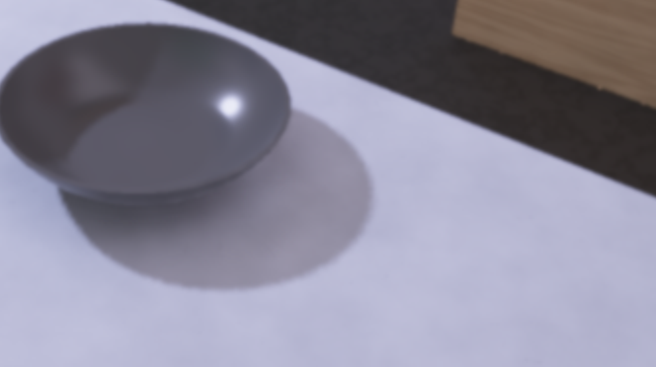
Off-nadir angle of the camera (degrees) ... 51
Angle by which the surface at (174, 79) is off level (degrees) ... 37
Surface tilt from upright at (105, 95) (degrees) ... 60
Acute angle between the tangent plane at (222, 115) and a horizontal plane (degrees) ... 31
